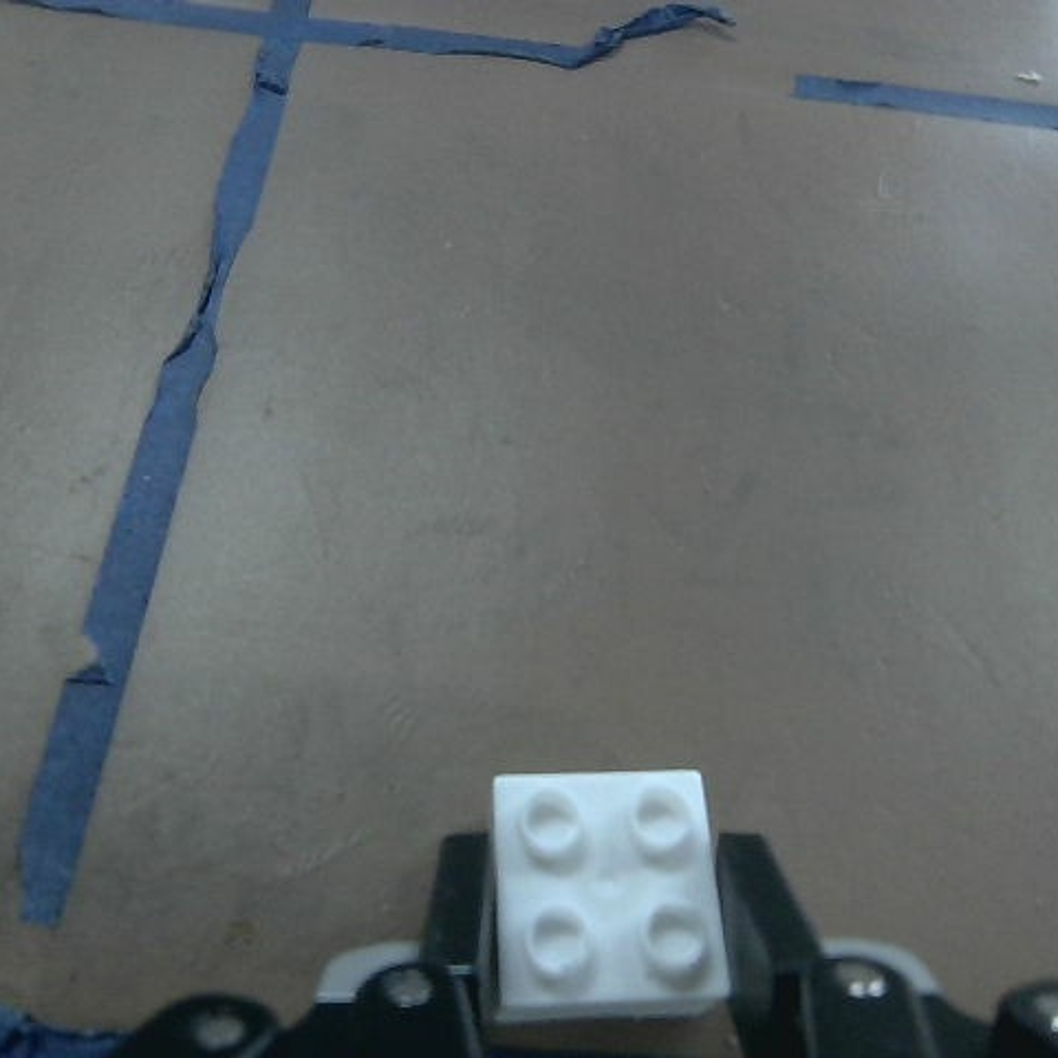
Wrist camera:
- 1.3cm: is the block at column 605, row 871 wider than that? Reply YES or NO.
- YES
